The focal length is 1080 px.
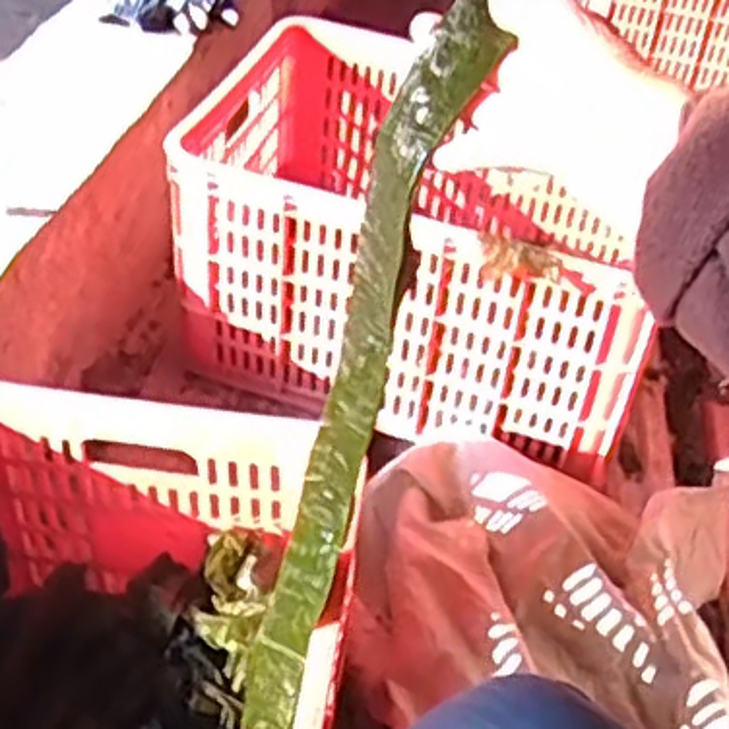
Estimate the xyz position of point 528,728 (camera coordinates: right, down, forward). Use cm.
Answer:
(6.5, 14.5, 43.2)

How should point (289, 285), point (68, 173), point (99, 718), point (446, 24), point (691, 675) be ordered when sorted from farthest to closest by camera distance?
point (68, 173)
point (289, 285)
point (691, 675)
point (99, 718)
point (446, 24)

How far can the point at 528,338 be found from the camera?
101.5cm

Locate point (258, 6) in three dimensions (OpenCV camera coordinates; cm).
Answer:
(-15.3, -51.6, 156.2)

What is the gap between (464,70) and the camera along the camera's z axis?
0.51m

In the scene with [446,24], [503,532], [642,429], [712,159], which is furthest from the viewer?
[642,429]

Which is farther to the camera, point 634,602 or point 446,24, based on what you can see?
point 634,602

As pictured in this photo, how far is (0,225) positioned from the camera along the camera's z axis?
107.8 cm

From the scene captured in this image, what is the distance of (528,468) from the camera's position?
1031 mm

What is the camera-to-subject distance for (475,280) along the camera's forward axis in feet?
3.24

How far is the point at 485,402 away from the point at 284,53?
19.49 inches

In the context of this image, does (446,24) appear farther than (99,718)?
No

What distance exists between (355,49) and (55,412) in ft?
2.15

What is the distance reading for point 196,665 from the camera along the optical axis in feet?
2.46

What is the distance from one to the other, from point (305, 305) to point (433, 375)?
0.14 m

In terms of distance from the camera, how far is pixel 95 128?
1374mm

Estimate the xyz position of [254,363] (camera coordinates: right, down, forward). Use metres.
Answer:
(-0.116, -0.001, 1.148)

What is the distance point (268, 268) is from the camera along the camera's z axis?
3.493 feet

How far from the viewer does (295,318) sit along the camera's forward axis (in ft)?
3.59

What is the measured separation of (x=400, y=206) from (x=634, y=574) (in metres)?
0.53

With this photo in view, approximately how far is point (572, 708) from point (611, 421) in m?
0.62

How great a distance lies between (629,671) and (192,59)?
0.95 meters

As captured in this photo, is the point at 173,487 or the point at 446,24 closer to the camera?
the point at 446,24
